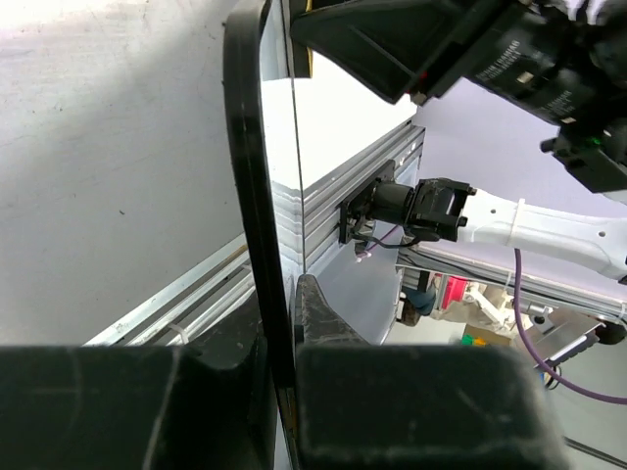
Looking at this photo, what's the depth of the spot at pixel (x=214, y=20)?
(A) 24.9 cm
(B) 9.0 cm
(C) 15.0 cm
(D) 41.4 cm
(A) 24.9 cm
